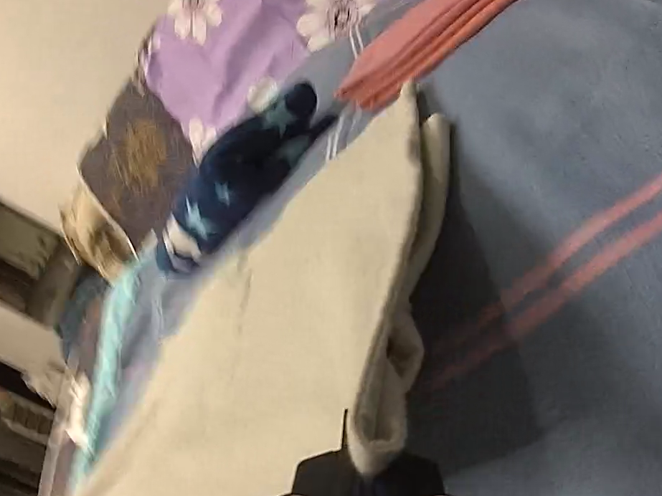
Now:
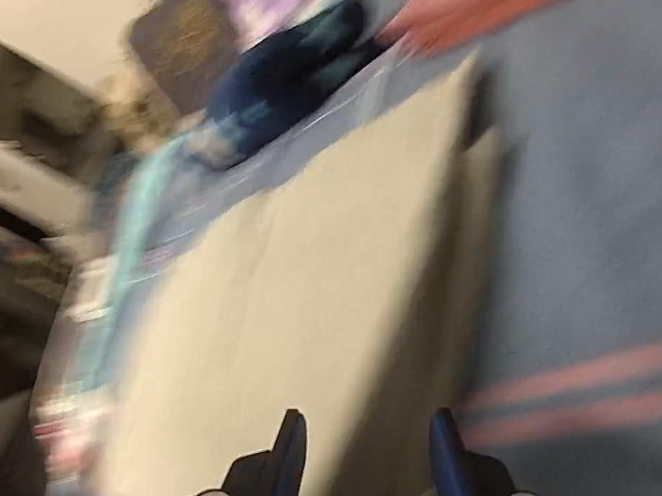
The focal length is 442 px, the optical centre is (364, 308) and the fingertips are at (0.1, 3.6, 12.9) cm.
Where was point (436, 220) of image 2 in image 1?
[410, 197]
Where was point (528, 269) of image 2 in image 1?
[489, 207]
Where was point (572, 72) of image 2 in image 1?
[492, 73]
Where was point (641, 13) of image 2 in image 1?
[537, 17]
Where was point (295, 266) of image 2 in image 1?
[288, 292]
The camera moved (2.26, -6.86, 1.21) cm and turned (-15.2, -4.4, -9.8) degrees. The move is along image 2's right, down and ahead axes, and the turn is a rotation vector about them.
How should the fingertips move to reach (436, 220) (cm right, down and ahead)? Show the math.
Match in image 1: (410, 197)
Lens distortion: small
With the camera's turn undone = (410, 197) rotated by (15.2, 4.4, 9.8) degrees = (483, 72)
Disparity in y = 72 − 220 = -148 px
Pixels from centre = 72 − 308 = -236 px
Depth = (focal length × move down − pixels from centre × move ahead) ÷ disparity = (442 × (-6.86) − (-236) × 1.21) ÷ (-148) = (-3032.12 − (-285.56)) ÷ (-148) = -2746.56 ÷ (-148) = 18.6 cm
Right of the camera = (x − centre x) × depth ÷ focal length = (436 − 364) × 18.6 ÷ 442 = 3.0 cm
Down from the camera = (y − centre y) × depth ÷ focal length = (220 − 308) × 18.6 ÷ 442 = -3.7 cm
Offset = (right, down, depth) − fingertips = (3.0, -3.7, 18.6) − (0.1, 3.6, 12.9) = (2.9, -7.3, 5.7) cm
Between the fingers? no
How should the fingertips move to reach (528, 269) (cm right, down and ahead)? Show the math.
Match in image 1: (489, 207)
Lens distortion: small
With the camera's turn undone = (489, 207) rotated by (15.2, 4.4, 9.8) degrees = (569, 98)
Disparity in y = 98 − 269 = -171 px
Pixels from centre = 98 − 308 = -210 px
Depth = (focal length × move down − pixels from centre × move ahead) ÷ disparity = (442 × (-6.86) − (-210) × 1.21) ÷ (-171) = (-3032.12 − (-254.1)) ÷ (-171) = -2778.02 ÷ (-171) = 16.2 cm
Right of the camera ≈ 6.4 cm
Down from the camera ≈ -1.5 cm
Offset = (right, down, depth) − fingertips = (6.4, -1.5, 16.2) − (0.1, 3.6, 12.9) = (6.3, -5.1, 3.3) cm
Between the fingers? no
